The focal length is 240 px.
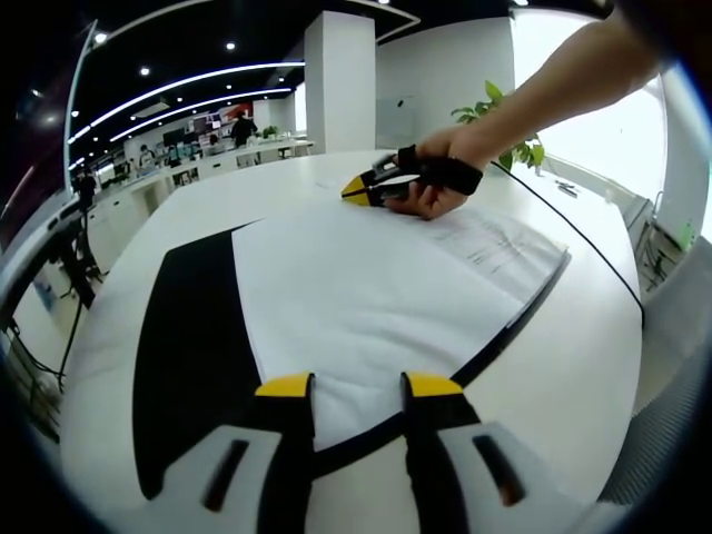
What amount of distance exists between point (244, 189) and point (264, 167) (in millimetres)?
336

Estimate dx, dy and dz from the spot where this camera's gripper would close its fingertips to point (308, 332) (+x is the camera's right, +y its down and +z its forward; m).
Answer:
(-0.037, -0.015, 0.034)

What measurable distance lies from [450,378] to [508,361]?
0.048m

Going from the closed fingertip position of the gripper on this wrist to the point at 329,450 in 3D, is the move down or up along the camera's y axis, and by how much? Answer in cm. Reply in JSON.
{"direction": "down", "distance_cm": 3.1}

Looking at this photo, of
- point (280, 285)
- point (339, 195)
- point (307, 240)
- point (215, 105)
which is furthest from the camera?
point (215, 105)

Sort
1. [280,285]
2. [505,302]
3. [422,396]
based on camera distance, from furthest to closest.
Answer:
[280,285]
[505,302]
[422,396]

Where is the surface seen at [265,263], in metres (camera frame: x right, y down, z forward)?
(-0.094, -0.004, 0.224)

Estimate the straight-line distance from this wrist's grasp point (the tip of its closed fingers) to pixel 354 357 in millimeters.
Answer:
18

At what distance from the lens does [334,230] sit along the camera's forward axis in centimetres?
26.9

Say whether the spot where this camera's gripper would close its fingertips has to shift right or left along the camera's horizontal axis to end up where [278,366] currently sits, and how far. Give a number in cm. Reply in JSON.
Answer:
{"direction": "left", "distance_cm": 5.2}

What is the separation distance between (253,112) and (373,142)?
4860 millimetres

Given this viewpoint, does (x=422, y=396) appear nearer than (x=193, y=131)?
Yes

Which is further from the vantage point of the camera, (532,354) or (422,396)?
(532,354)

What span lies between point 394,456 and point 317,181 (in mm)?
522

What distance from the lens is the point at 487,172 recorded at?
709mm

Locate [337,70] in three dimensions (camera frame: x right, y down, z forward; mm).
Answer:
(-250, -2335, 2053)

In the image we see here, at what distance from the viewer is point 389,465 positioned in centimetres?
8.1

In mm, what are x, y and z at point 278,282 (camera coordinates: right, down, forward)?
(-70, 13, 197)

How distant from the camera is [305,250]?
0.237 meters

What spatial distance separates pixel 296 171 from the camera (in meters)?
0.628

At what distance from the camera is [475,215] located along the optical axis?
0.999 feet

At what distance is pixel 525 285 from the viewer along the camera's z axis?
171 mm

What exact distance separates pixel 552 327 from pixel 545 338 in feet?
0.061

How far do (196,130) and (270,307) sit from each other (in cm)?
522.2

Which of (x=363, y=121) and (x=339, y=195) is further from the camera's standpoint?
(x=363, y=121)

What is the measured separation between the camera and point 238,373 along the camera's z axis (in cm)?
12.2

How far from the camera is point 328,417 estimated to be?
0.101 meters
